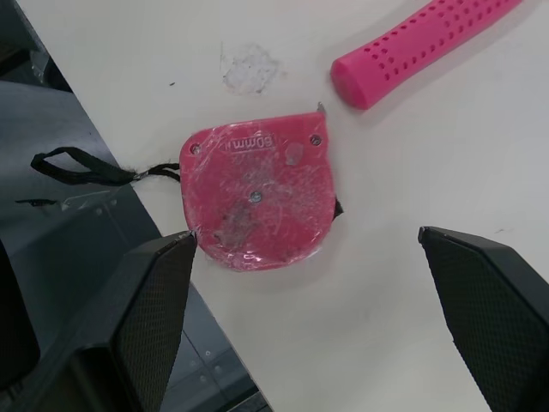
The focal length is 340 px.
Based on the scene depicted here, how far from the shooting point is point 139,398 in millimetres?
62

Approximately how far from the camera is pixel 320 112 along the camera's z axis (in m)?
0.130

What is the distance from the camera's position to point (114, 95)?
14.0 cm

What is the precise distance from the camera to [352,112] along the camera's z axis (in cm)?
14.3

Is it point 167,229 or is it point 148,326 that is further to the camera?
point 167,229

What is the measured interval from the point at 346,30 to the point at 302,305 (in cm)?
11.9

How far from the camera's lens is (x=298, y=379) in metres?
0.134

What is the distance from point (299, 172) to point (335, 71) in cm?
4.8

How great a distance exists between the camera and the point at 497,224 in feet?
0.443

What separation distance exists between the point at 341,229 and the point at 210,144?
0.207 feet

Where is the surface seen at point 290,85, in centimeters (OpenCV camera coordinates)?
(0.7, -5.3, 14.3)

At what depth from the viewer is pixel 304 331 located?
0.446 ft

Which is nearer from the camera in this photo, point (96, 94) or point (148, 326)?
point (148, 326)

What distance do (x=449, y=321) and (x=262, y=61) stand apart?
120mm

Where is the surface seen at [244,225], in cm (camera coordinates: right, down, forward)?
(-1.1, 0.6, 12.5)

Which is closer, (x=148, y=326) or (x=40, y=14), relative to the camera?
(x=148, y=326)

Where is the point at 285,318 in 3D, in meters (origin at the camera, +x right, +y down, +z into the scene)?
(0.004, 0.044, 0.137)

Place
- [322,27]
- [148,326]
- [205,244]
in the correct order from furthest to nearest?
[322,27] > [205,244] > [148,326]

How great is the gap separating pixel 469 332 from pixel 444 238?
2.4cm

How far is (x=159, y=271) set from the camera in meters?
0.073

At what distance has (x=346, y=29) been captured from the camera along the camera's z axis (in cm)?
14.4

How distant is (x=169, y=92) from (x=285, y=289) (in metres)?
0.096

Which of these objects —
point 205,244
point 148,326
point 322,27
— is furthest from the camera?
point 322,27
